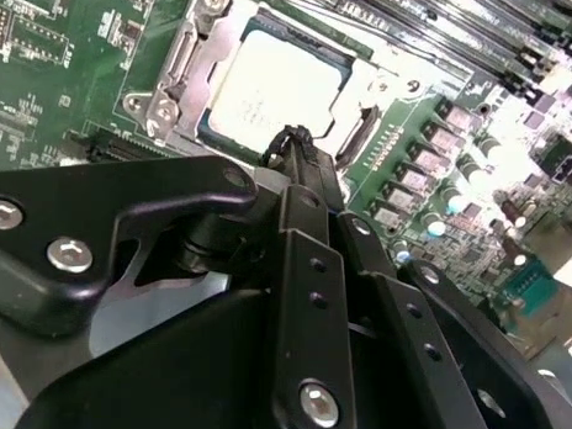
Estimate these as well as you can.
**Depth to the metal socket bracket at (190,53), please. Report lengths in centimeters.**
17.7

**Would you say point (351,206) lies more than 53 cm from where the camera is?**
No.

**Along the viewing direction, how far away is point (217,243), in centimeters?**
11.1

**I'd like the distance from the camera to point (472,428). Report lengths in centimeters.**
7.3

